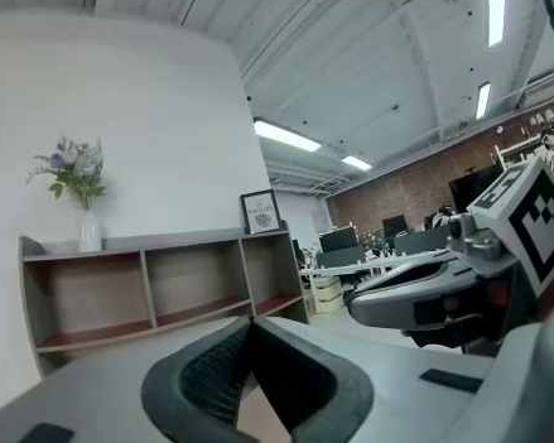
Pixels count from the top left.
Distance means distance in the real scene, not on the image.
1. How far from the spot at pixel (x=374, y=168) is the spot at pixel (x=232, y=168)? A rough figure will do. Answer in a sentence.
As the crow flies, the spot at pixel (x=232, y=168) to the spot at pixel (x=374, y=168) is 20 ft.
2. How far from the spot at pixel (x=336, y=311) is the spot at pixel (x=386, y=194)? A rough figure will do. Answer in a sentence.
As the crow flies, the spot at pixel (x=386, y=194) to the spot at pixel (x=336, y=311) is 14 ft.
3. How far from the spot at pixel (x=264, y=336) is the spot at pixel (x=395, y=212)? A rough figure will do. Answer in a sentence.
As the crow flies, the spot at pixel (x=395, y=212) to the spot at pixel (x=264, y=336) is 22 ft.
4. Checking: how far is the spot at pixel (x=395, y=212) from my camera right now? A rough figure will do. Answer in a sentence.
Relative to the camera, the spot at pixel (x=395, y=212) sits at a depth of 18 ft.
